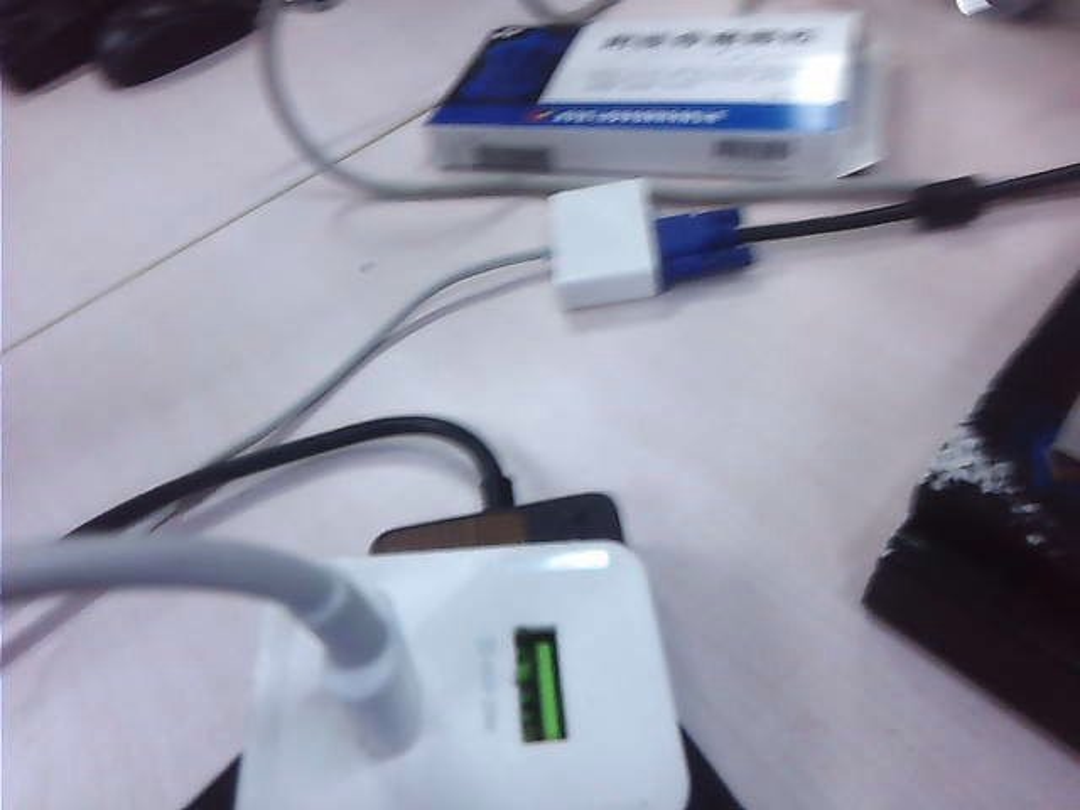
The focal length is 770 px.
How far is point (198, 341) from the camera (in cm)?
33.3
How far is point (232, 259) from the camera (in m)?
0.367
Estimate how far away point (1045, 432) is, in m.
0.176
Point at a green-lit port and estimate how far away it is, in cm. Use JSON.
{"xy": [534, 642], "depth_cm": 8.2}
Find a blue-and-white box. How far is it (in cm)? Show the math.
Location: (751, 93)
Edges: (448, 95), (880, 95)
Size in pixels = 880 − 448 = 432 px
Actual size ≈ 19.8 cm
Distance = focal length × actual size ÷ size in pixels = 770 × 19.8 ÷ 432 = 35.3 cm
